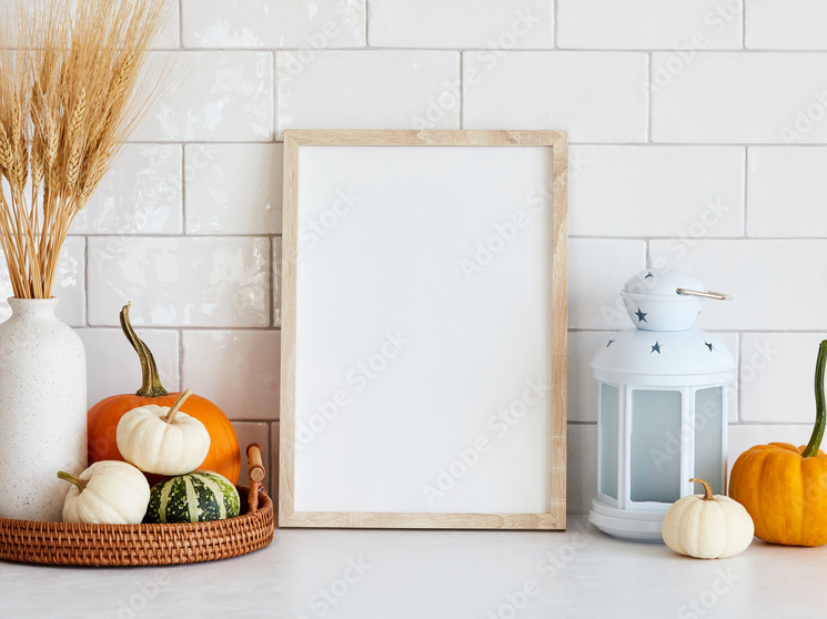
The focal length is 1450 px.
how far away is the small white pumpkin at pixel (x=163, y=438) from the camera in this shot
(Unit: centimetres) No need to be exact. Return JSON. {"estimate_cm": 112}
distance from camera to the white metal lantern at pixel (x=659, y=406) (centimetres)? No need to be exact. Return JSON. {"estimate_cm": 118}
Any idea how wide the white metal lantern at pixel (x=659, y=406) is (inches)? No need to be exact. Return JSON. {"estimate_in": 4}
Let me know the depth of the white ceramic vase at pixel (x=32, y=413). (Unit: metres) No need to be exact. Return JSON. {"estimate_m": 1.13}
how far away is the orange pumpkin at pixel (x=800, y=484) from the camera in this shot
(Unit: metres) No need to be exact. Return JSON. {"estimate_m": 1.15}
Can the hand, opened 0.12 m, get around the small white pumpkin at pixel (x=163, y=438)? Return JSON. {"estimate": true}
